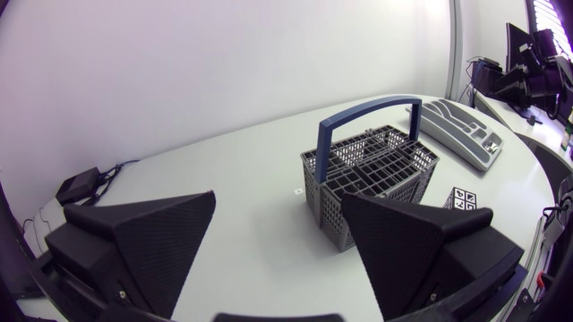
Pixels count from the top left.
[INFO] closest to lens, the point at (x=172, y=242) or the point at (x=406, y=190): The point at (x=172, y=242)
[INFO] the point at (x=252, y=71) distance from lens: 653 millimetres
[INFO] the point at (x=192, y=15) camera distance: 494 millimetres
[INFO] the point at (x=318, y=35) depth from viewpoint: 658 millimetres
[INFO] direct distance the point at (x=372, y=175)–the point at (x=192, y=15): 641 millimetres
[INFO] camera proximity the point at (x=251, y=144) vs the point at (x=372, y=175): The point at (x=372, y=175)
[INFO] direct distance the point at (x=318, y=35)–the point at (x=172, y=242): 766 millimetres
